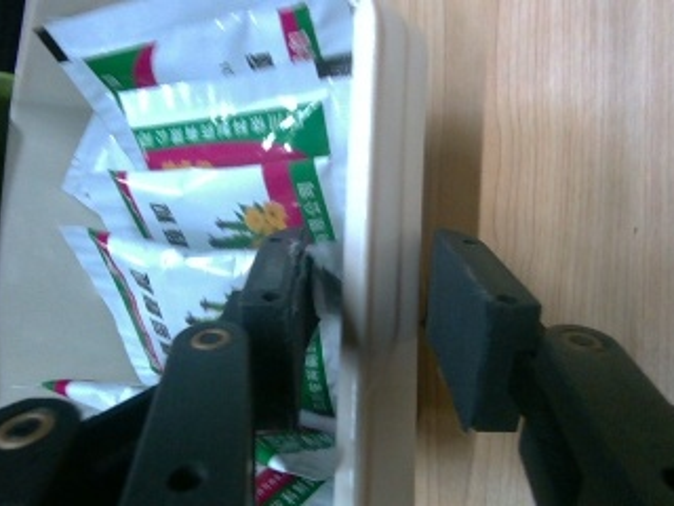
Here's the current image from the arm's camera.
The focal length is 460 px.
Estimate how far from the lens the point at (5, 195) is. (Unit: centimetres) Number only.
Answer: 17.8
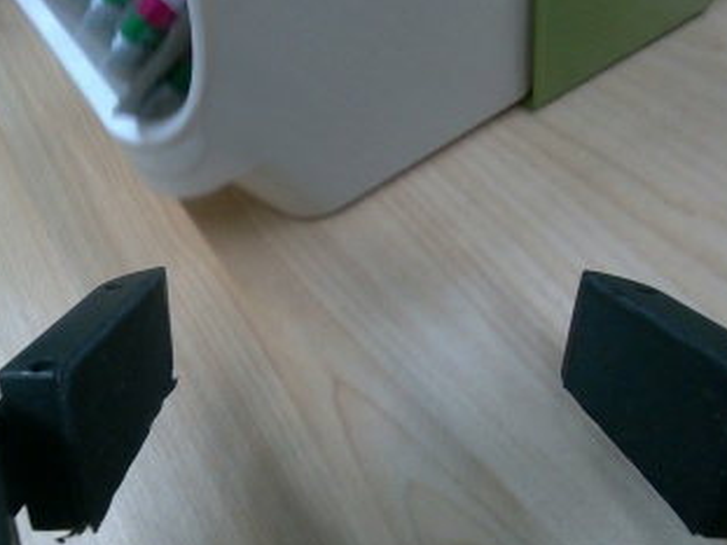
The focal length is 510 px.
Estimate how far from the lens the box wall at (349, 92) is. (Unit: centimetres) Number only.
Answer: 12.9
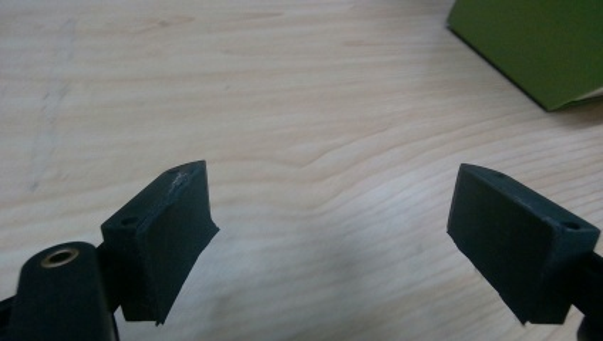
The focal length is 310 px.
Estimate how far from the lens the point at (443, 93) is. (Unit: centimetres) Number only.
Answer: 20.9
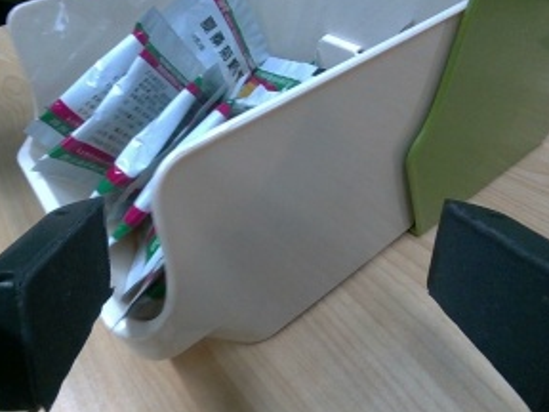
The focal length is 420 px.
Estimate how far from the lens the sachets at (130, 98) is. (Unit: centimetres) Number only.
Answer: 17.1
